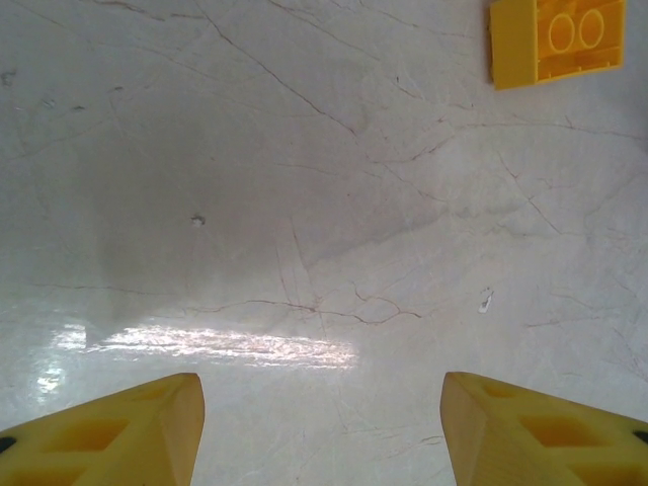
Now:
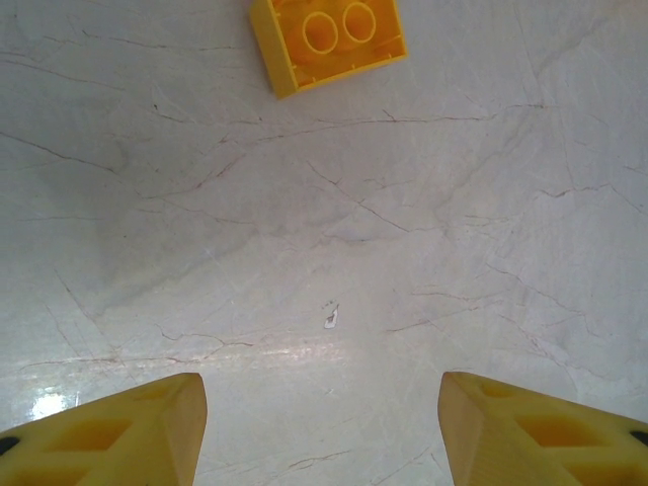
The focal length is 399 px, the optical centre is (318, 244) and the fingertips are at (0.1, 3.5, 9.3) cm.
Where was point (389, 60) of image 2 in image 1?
[606, 67]
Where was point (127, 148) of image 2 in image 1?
[368, 113]
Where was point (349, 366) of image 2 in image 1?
[489, 352]
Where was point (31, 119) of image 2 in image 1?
[304, 73]
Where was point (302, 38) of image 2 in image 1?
[547, 36]
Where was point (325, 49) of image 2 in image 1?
[561, 49]
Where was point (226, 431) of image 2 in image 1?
[382, 396]
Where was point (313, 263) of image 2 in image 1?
[482, 249]
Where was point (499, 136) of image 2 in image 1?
out of view
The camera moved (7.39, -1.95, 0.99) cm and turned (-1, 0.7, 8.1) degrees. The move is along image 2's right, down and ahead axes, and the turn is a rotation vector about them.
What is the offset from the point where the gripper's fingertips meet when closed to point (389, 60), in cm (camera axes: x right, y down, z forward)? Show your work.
Same point in image 1: (606, 67)
Lens distortion: small
With the camera's turn undone = (606, 67) rotated by (1, -0.7, -8.1) degrees = (573, 21)
Shift in x = 573 - 389 = 184 px
Pixels from centre = 573 - 318 = 255 px
Depth = (focal length · move right - pixels from centre · move ahead) / shift = (399 · 7.39 - 255 · 0.99) / 184 = (2948.61 - 252.45) / 184 = 2696.16 / 184 = 14.7 cm
Right of the camera = (x - centre x) · depth / focal length = (389 - 318) · 14.7 / 399 = 2.6 cm
Down from the camera = (y - centre y) · depth / focal length = (60 - 244) · 14.7 / 399 = -6.8 cm
Offset = (right, down, depth) - fingertips = (2.6, -6.8, 14.7) - (0.1, 3.5, 9.3) = (2.5, -10.3, 5.4) cm
Is that point where the fingertips would close? no
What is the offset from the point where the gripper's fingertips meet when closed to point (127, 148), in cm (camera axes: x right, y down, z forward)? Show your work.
Same point in image 1: (368, 113)
Lens distortion: small
With the camera's turn undone = (368, 113) rotated by (1, -0.7, -8.1) degrees = (344, 100)
Shift in x = 344 - 127 = 217 px
Pixels from centre = 344 - 318 = 26 px
Depth = (focal length · move right - pixels from centre · move ahead) / shift = (399 · 7.39 - 26 · 0.99) / 217 = (2948.61 - 25.74) / 217 = 2922.87 / 217 = 13.5 cm
Right of the camera = (x - centre x) · depth / focal length = (127 - 318) · 13.5 / 399 = -6.5 cm
Down from the camera = (y - centre y) · depth / focal length = (148 - 244) · 13.5 / 399 = -3.2 cm
Offset = (right, down, depth) - fingertips = (-6.5, -3.2, 13.5) - (0.1, 3.5, 9.3) = (-6.6, -6.7, 4.2) cm
Is that point where the fingertips would close? no
